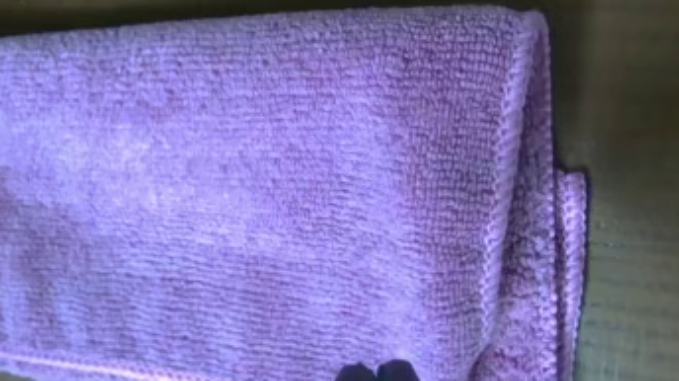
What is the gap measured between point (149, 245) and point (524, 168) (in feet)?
0.333

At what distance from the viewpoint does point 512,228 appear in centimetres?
13.7

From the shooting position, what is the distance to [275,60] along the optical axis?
145 millimetres

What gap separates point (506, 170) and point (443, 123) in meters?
0.016

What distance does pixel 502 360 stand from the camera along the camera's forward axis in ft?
0.473

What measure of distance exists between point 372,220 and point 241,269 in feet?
0.134

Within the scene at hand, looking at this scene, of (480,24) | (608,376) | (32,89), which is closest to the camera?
(480,24)

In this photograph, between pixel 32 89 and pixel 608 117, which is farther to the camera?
pixel 32 89

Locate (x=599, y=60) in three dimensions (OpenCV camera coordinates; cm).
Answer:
(5.9, -2.9, 14.1)

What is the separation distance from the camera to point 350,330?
15.4 cm

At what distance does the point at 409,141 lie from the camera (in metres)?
0.135

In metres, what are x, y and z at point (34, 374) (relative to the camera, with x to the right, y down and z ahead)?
(-0.094, 0.057, 0.202)

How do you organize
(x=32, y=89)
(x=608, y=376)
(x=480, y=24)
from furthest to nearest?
(x=32, y=89)
(x=608, y=376)
(x=480, y=24)

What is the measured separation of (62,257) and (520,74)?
13.9 centimetres

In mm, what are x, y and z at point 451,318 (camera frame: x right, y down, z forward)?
(24, 28, 139)

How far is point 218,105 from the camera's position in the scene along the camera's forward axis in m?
0.153

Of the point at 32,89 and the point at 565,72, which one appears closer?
the point at 565,72

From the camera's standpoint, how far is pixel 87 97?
0.550 feet

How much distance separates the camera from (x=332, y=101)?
141 mm

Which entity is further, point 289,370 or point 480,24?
point 289,370

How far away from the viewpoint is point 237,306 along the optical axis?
16.6 centimetres

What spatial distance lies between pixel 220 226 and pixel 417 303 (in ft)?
0.181

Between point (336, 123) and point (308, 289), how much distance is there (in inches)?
1.67
